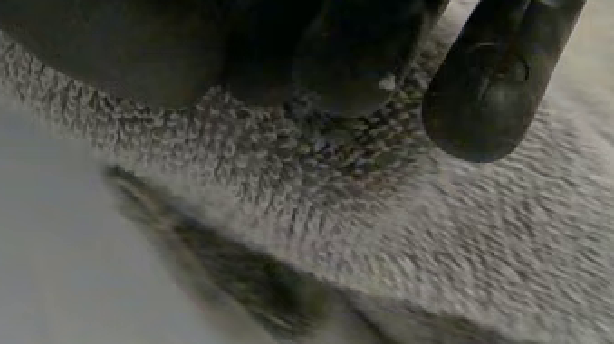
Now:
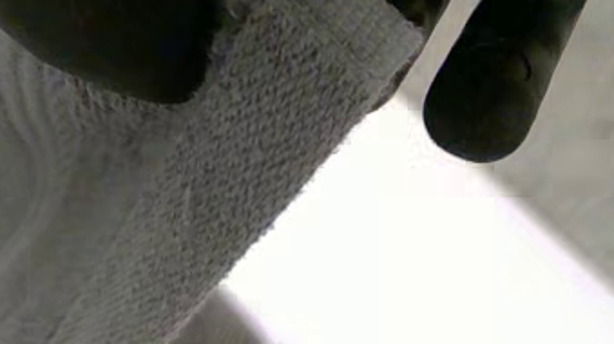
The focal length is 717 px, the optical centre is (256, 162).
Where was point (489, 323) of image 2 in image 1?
out of view
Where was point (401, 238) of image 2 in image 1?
out of view
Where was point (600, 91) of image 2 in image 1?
out of view
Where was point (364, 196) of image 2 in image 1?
out of view
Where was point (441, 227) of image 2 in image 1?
out of view
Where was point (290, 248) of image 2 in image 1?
out of view
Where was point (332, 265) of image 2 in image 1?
out of view
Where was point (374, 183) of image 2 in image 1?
out of view
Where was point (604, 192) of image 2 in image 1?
out of view
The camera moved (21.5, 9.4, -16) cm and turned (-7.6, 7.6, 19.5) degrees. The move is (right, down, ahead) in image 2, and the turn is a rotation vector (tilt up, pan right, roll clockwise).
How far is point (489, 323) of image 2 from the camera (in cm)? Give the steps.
In image 1: out of view, so can't triangulate
Depth ≈ 51.6 cm
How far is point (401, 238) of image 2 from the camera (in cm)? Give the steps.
In image 1: out of view, so can't triangulate
Depth ≈ 54.7 cm
